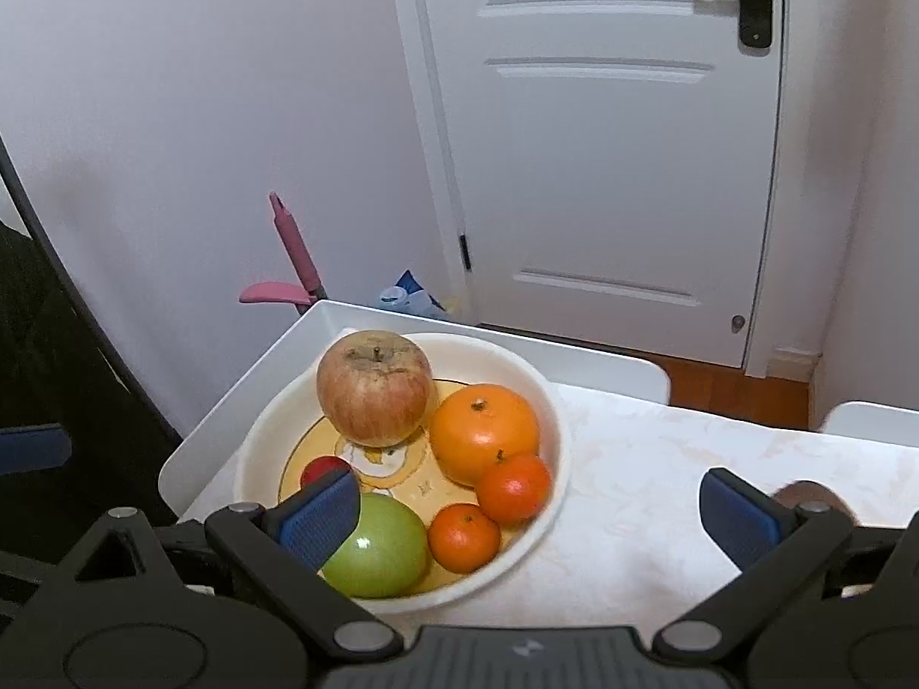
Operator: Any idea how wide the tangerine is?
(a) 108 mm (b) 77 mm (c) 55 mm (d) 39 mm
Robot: d
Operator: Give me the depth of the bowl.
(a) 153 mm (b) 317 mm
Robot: b
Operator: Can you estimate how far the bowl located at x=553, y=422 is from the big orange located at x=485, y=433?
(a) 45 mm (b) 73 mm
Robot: a
